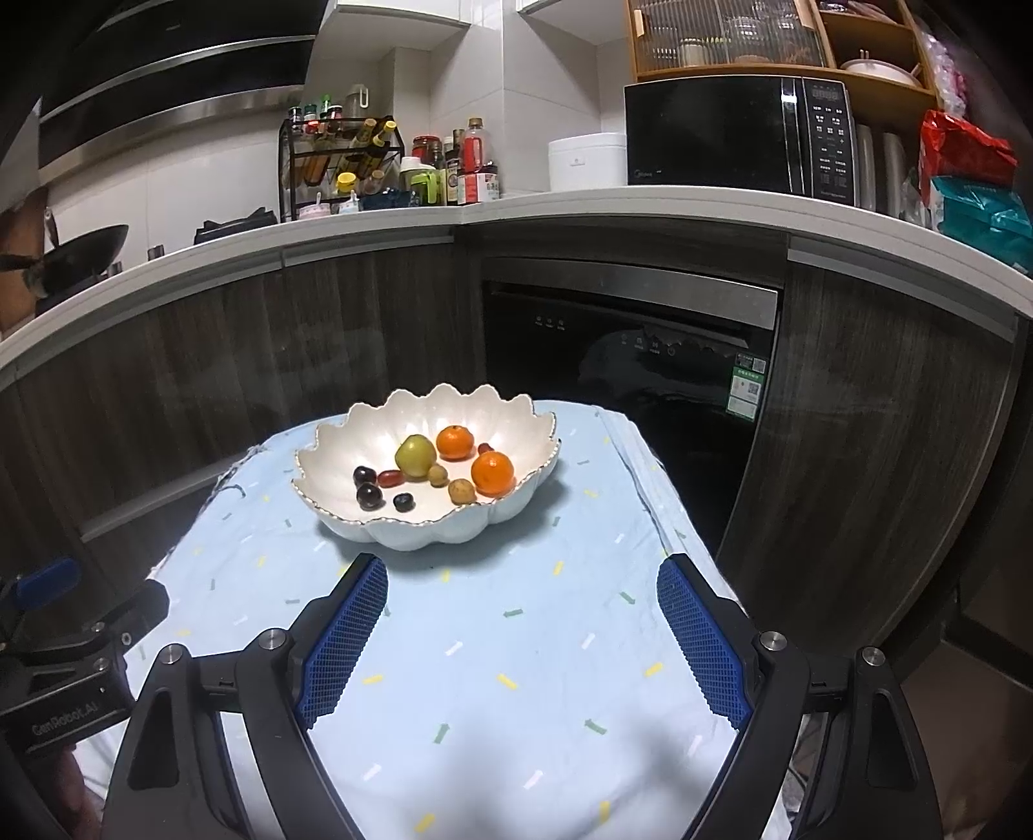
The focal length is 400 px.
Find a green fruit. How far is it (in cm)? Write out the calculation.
Position in the image: (418, 453)
Edge pixels: (405, 474), (426, 438)
Size in the image = √((426 - 405)² + (474 - 438)²) = 42 px
Physical size ≈ 4.6 cm
Depth = focal length · physical size / size in the image = 400 · 4.6 / 42 = 43.8 cm
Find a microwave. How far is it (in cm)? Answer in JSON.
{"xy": [783, 156], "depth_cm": 39.1}
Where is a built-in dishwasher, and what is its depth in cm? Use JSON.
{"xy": [672, 351], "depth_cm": 52.2}
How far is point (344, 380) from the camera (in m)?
0.712
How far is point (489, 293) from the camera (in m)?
0.780
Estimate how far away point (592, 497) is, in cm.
41.2
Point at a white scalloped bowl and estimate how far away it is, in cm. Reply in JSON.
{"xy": [367, 435], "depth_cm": 48.6}
